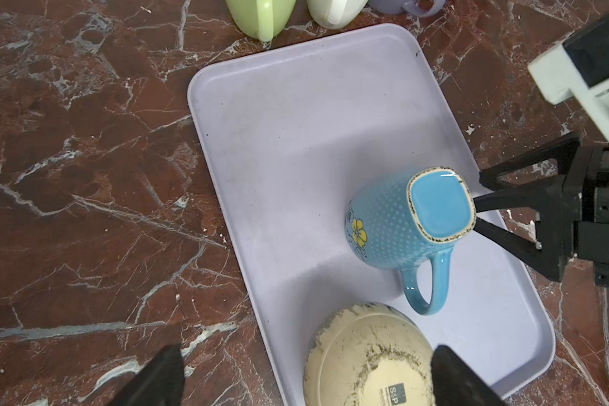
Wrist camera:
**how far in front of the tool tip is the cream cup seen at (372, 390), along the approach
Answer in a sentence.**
The cream cup seen at (372, 390) lies ahead of the gripper tips, along the gripper axis, by 5.7 centimetres.

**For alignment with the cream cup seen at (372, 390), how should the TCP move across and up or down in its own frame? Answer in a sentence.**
In the tool frame, pointing the fingers straight at the cream cup seen at (372, 390) calls for a shift of 4.0 centimetres right and 10.3 centimetres down.

